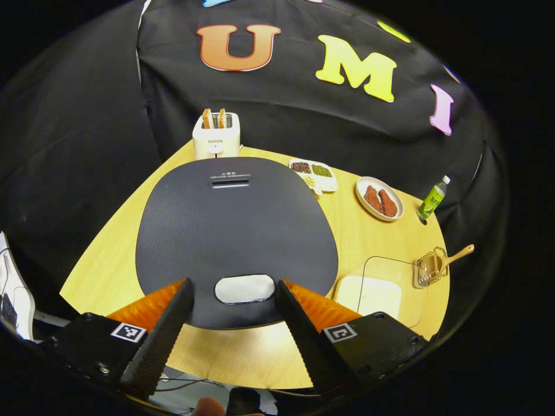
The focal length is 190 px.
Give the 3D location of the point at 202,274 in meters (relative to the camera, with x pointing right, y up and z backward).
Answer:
(-0.060, -0.063, -0.135)

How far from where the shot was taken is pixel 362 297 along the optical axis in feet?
1.014

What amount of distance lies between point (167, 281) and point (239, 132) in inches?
15.41

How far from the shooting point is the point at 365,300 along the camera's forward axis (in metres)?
0.305

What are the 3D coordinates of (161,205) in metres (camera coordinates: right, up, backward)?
(-0.127, 0.003, -0.174)

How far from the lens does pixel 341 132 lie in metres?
0.645

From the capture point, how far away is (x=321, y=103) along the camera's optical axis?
577 millimetres

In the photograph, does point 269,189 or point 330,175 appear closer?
point 269,189

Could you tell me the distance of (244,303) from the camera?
12.6 centimetres

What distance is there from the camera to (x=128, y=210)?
1.120 feet

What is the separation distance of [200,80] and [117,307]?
85.1cm

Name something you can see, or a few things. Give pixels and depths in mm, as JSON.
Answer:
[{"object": "shut rice cooker", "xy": [236, 225], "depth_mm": 175}]

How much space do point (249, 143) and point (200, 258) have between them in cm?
68.1

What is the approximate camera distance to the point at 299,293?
122 millimetres

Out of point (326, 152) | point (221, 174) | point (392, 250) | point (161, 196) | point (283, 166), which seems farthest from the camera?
point (326, 152)

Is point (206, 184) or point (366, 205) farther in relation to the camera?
point (366, 205)

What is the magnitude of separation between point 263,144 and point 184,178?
1.878ft

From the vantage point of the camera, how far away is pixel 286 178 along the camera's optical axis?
239 millimetres
